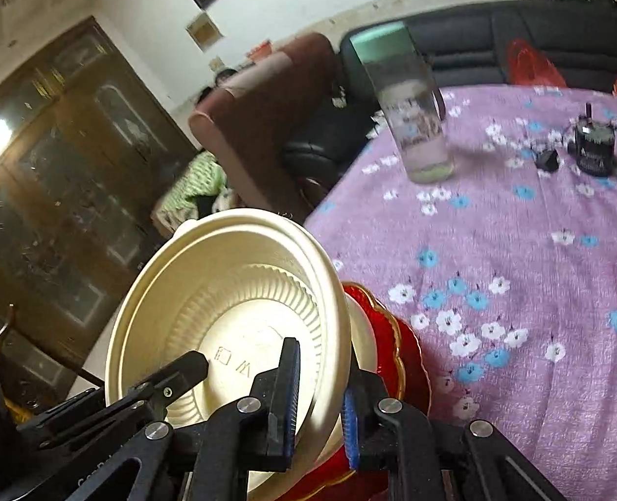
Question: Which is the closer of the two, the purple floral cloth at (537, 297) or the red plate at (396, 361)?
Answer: the red plate

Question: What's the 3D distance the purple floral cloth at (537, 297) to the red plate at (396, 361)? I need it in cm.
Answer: 16.8 cm

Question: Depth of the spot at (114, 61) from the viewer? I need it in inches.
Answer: 87.2 in

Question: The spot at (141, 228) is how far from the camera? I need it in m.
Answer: 2.775 m

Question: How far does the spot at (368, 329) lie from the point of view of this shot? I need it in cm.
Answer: 14.9 cm

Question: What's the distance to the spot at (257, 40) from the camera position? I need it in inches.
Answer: 69.1 in

